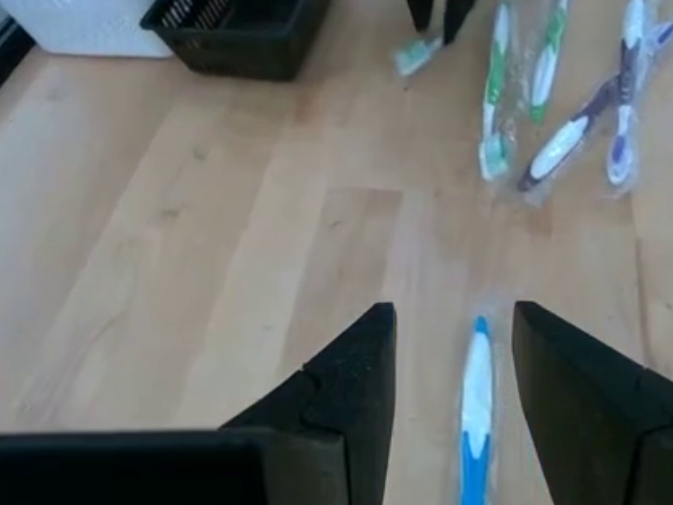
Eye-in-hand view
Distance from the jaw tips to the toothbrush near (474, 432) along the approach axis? Roughly 10.4 centimetres.
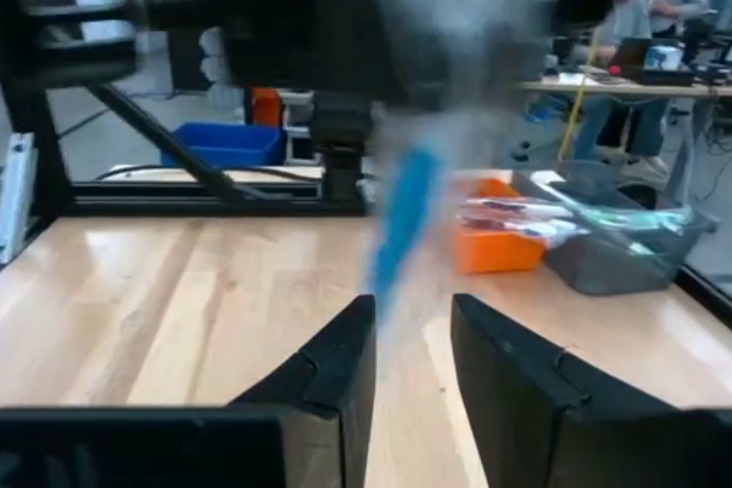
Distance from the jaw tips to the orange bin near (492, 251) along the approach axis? Roughly 35.4 centimetres.
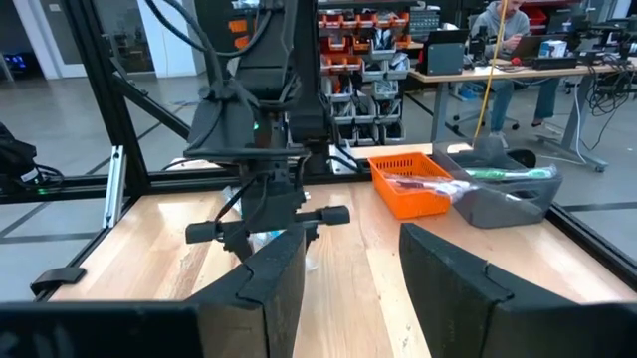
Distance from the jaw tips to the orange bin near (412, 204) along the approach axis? Roughly 37.1 centimetres.
